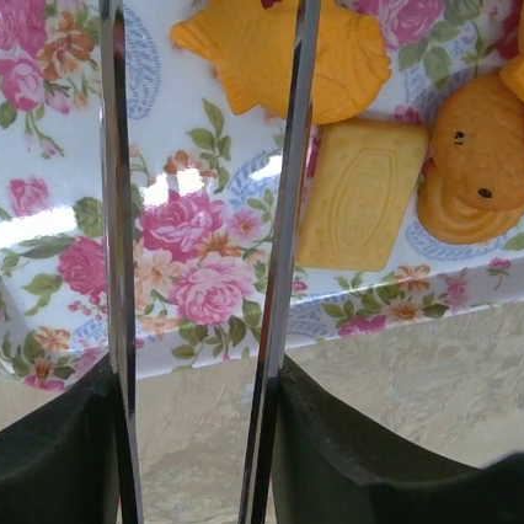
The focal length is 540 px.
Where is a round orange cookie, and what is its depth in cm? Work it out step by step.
Location: (493, 177)
Edges: (456, 91), (516, 208)
Size in pixels = sqrt((516 - 456)**2 + (208 - 91)**2) = 131 px
Physical size ~ 4.2 cm
Depth = focal length * physical size / size in pixels = 540 * 4.2 / 131 = 17.3 cm
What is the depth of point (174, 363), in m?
0.222
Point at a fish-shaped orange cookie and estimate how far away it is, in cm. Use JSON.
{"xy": [236, 31], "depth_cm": 15.0}
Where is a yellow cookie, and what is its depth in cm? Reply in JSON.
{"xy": [370, 153], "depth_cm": 17.5}
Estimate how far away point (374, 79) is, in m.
0.153
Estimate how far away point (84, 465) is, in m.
0.081
